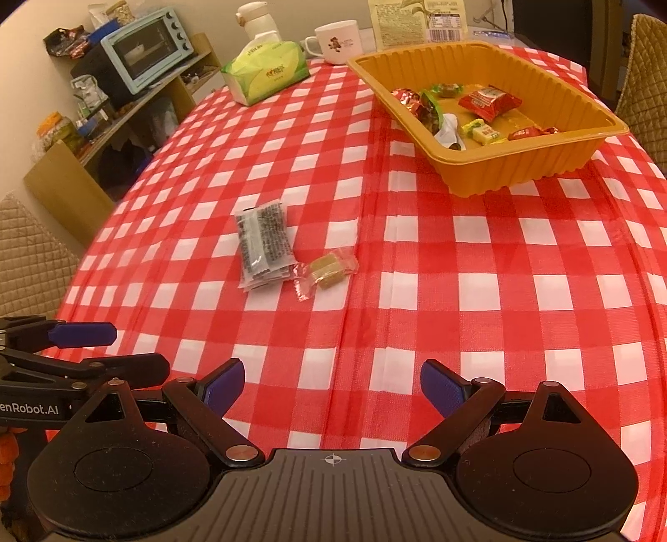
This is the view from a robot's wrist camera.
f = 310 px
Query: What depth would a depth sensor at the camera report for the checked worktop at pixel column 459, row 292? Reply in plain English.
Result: The camera's distance to the checked worktop at pixel column 459, row 292 comes out to 196 mm.
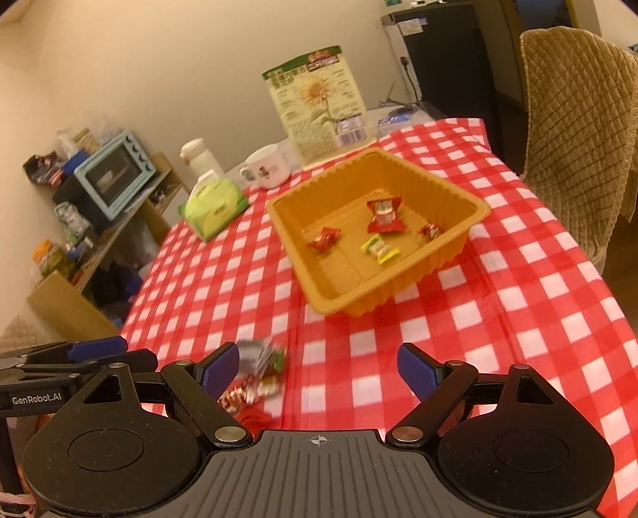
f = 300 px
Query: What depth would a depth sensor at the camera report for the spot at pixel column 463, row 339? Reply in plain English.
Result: The camera's distance to the spot at pixel column 463, row 339 comes out to 263 mm.
